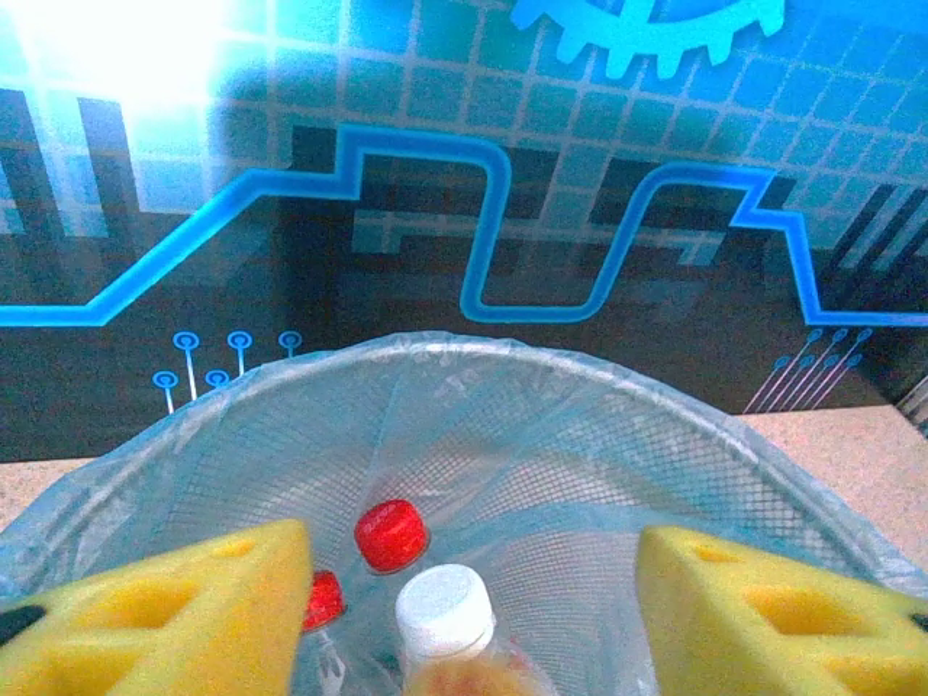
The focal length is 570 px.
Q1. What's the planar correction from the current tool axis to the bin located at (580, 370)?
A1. right: 4.3 cm, down: 3.9 cm

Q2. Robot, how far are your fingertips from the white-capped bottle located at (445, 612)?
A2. 11.0 cm

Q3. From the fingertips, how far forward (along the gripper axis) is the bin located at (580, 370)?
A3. 13.3 cm

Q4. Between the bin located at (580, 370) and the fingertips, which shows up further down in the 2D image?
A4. the fingertips

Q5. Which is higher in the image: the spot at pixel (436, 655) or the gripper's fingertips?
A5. the gripper's fingertips

